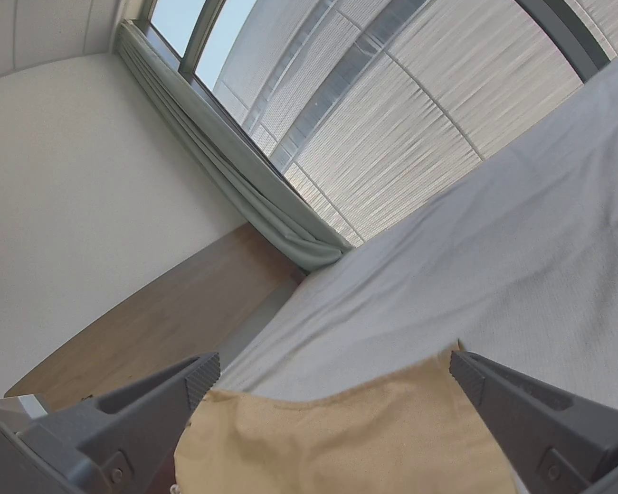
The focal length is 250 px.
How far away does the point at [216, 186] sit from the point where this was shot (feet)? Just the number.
4.5

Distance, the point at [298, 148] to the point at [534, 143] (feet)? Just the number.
3.4

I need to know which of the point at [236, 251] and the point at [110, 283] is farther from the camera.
point at [236, 251]

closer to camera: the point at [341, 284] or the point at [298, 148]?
point at [341, 284]

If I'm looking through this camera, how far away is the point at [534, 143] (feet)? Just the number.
1.4

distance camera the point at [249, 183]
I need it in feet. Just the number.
4.0

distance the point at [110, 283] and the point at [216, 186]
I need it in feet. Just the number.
2.5

